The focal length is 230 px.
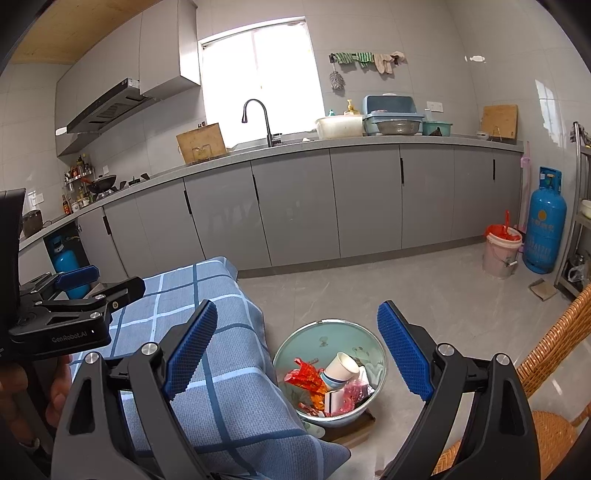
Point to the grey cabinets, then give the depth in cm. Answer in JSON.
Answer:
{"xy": [295, 207], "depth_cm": 126.3}

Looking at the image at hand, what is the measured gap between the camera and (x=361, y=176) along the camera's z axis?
118.2 cm

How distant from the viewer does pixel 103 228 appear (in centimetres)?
131.7

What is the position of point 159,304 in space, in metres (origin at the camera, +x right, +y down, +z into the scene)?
(-0.320, 0.145, 0.451)

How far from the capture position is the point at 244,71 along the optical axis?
1425 millimetres

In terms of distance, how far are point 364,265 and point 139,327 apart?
1.285 metres

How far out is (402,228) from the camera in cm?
130.0

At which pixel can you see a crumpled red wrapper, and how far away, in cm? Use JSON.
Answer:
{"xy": [304, 374], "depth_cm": 41.4}

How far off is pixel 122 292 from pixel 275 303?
111.2 cm

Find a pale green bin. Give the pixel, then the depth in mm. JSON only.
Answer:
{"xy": [324, 334], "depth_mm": 480}

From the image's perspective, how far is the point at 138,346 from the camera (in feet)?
1.075

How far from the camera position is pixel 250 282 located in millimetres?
1435

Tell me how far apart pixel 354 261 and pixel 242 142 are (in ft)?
4.050

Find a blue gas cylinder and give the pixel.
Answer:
[546, 226]

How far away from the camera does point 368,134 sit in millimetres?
1228

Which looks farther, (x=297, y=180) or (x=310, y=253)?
(x=310, y=253)

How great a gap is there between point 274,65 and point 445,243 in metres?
1.858

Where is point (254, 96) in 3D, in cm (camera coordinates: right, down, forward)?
(-32.7, -115.3, 151.4)

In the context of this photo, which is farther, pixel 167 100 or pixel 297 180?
pixel 167 100

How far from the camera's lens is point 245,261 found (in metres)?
1.408

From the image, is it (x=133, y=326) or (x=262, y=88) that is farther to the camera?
(x=262, y=88)

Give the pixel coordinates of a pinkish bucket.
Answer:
[499, 255]

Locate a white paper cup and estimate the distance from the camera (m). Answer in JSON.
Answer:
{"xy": [341, 367], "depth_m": 0.445}
